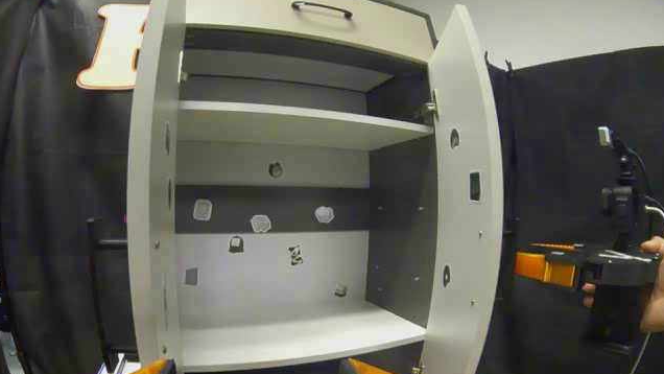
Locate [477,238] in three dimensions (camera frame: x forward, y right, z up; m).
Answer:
(0.452, 0.216, -0.078)

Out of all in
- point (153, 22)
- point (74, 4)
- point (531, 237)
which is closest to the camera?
point (153, 22)

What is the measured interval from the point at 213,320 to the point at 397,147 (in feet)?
1.908

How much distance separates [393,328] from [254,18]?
680 millimetres

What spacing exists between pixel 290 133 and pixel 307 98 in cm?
19.1

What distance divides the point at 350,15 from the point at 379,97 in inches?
11.27

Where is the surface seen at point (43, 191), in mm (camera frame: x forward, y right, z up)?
(540, -634, 7)

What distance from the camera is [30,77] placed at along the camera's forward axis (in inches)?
20.13

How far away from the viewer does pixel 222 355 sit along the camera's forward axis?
45.5 centimetres

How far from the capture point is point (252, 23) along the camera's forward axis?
463mm

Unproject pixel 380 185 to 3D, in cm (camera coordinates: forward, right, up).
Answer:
(79.4, 11.7, 0.6)

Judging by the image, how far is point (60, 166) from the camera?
56.6 cm

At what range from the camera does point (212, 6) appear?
17.21 inches

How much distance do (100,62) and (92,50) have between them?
5.2 centimetres

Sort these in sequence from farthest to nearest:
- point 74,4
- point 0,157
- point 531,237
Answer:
1. point 531,237
2. point 74,4
3. point 0,157

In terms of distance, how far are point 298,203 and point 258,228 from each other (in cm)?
11.2

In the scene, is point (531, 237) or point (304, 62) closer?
point (304, 62)

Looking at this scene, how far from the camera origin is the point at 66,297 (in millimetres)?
545

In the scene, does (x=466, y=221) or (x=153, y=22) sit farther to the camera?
(x=466, y=221)

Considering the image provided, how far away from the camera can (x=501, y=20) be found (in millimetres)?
1342

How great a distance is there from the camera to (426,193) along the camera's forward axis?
63.7cm

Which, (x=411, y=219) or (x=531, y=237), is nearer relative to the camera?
(x=411, y=219)

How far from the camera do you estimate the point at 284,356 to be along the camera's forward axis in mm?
472
